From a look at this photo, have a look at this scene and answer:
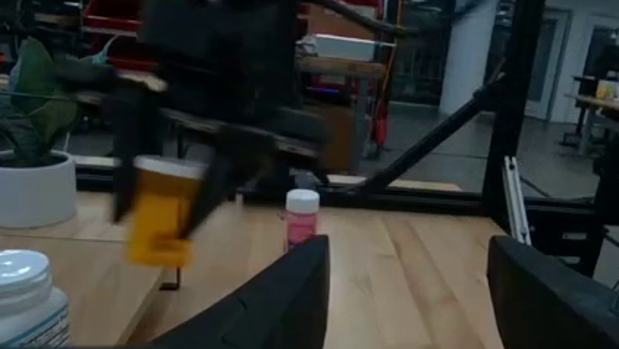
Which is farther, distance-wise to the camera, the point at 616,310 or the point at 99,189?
the point at 99,189

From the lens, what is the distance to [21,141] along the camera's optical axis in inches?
24.74

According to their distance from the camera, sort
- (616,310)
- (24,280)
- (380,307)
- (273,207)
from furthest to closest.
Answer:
(273,207)
(380,307)
(24,280)
(616,310)

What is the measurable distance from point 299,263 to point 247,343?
0.094ft

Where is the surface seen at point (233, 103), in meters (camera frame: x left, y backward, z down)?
(0.047, -0.313, -0.045)

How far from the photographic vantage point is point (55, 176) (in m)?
0.632

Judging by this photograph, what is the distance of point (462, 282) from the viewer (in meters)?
0.552

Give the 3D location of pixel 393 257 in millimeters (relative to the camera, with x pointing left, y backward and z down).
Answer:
(-111, -609, 108)

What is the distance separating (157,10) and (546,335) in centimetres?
27.6

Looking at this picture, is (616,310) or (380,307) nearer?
(616,310)

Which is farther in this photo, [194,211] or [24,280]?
[194,211]

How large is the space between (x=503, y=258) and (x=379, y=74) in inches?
95.75

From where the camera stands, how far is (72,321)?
0.369 meters

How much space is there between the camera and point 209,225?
670 mm

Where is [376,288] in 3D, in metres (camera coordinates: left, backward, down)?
(-0.075, -0.525, 0.127)

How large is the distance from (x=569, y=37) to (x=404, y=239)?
469.3 cm

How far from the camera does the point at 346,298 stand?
0.501 metres

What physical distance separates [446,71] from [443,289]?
4273mm

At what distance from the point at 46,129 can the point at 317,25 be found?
8.673 feet

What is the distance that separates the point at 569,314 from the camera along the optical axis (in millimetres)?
67

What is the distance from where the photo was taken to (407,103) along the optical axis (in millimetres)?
4569

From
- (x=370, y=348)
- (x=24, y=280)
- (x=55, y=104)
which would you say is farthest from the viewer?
(x=55, y=104)

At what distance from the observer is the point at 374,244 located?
25.27 inches
